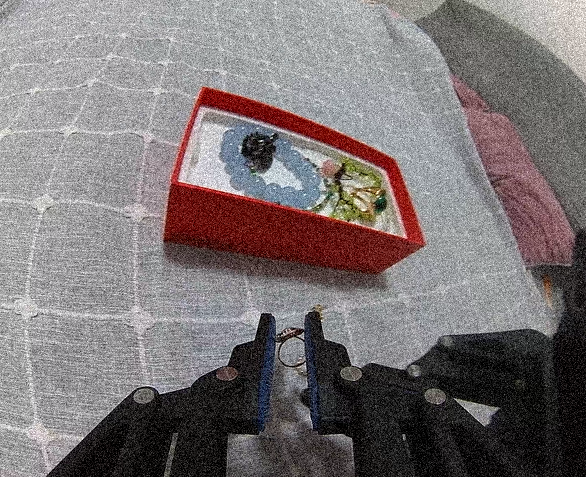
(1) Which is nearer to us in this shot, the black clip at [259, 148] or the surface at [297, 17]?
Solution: Closer: the black clip at [259, 148]
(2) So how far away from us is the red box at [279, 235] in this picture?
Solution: I'd estimate 16.0cm.
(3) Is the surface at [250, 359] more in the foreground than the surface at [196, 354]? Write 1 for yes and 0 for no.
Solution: 1
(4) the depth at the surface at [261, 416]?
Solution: Somewhere near 6.5cm.
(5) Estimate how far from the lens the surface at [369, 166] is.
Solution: The surface at [369, 166] sits about 22.5cm away.
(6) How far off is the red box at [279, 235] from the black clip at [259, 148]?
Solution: 5.8cm or so.
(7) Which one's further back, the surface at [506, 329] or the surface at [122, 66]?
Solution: That would be the surface at [506, 329].
